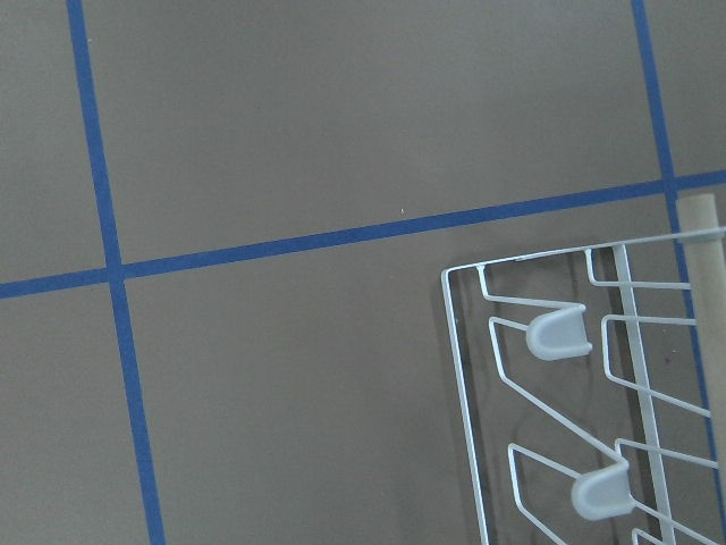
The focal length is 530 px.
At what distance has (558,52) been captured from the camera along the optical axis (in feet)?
1.272

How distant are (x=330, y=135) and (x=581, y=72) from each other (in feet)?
0.628

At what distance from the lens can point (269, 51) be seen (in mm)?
375

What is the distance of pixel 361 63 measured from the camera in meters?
0.379

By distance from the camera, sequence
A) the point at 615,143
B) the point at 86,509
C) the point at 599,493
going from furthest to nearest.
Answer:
the point at 615,143
the point at 86,509
the point at 599,493

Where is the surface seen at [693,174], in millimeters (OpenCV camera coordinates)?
(246, -75, 391)

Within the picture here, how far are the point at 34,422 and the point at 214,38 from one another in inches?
11.58

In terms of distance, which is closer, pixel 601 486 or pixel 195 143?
pixel 601 486

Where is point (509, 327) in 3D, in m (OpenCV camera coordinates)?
(0.106, 0.038, 0.379)

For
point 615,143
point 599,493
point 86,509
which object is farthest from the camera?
point 615,143

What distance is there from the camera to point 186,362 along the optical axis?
0.365 metres

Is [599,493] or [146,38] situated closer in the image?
[599,493]

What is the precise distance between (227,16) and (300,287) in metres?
0.200

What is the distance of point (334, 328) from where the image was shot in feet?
1.218

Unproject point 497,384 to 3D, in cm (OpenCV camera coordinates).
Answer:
(9.6, 7.8, 37.7)

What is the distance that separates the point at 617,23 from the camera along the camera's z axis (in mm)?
391

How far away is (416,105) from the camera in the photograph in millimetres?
380

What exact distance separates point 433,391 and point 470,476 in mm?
66

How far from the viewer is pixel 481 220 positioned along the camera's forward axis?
0.380 metres

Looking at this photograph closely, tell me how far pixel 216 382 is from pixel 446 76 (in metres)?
0.272

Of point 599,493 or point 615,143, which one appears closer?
point 599,493

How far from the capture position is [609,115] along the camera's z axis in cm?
38.8

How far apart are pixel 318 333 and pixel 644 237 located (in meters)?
0.249
